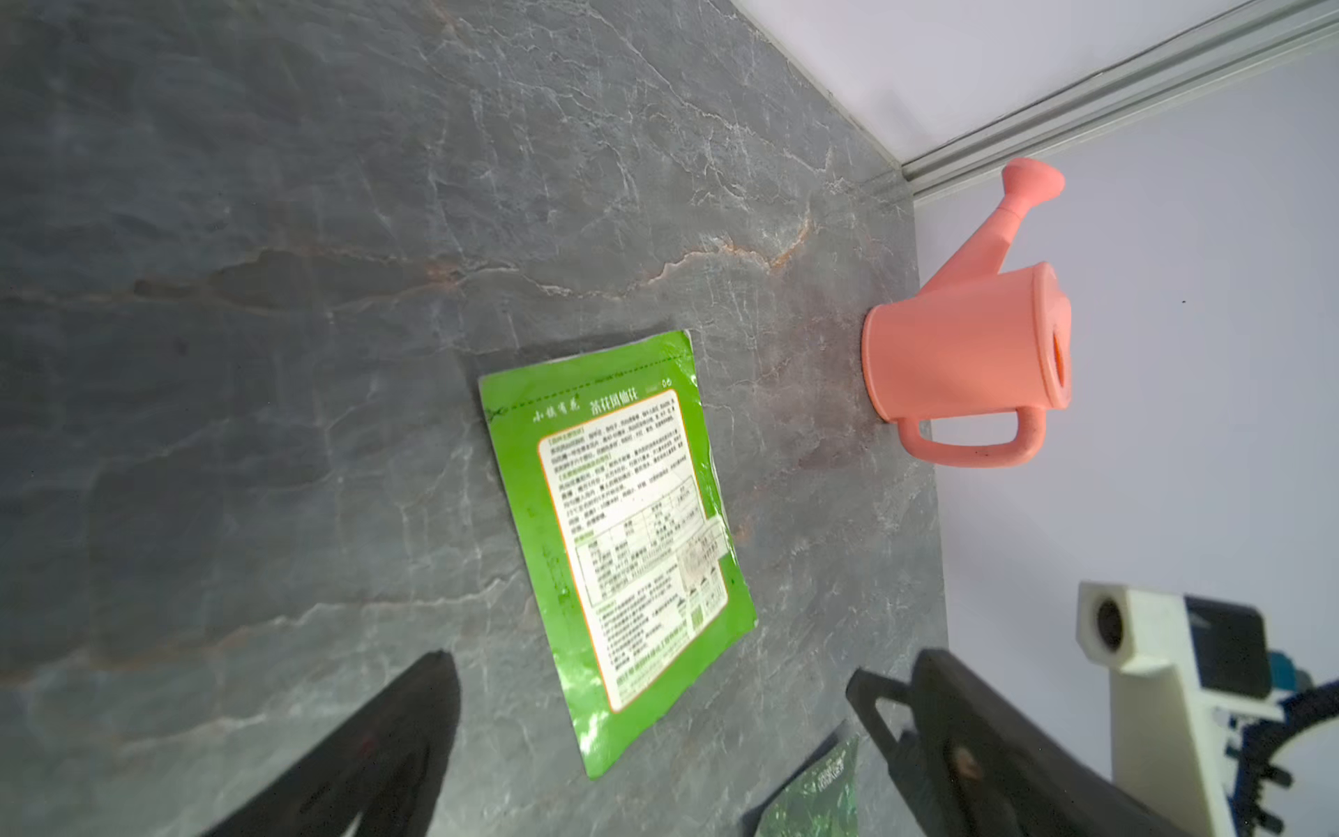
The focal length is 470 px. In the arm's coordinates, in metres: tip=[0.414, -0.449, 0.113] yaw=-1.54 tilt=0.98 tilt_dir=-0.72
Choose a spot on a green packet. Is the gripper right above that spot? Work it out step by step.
Green packet: at (597, 425)
Going straight down, the gripper lands at: (483, 609)
Gap right in the picture ≈ 0.040 m
Gap up in the picture ≈ 0.062 m
Picture right, in the arm's axes = (cos(yaw), sin(yaw)) = (cos(-1.54), sin(-1.54)) = (0.031, -1.000)
Picture up, in the arm's axes = (-sin(yaw), cos(yaw)) = (1.000, 0.031)
Move = gap right × picture right + gap up × picture up = 0.040 × (0.031, -1.000) + 0.062 × (1.000, 0.031) = (0.063, -0.038) m
New position = tip + move = (0.414, -0.449) + (0.063, -0.038) = (0.477, -0.487) m
Length of the move = √(0.063² + (-0.038)²) = 0.074 m
Lined up (within 0.02 m)? 0.074 ≥ 0.02, so no
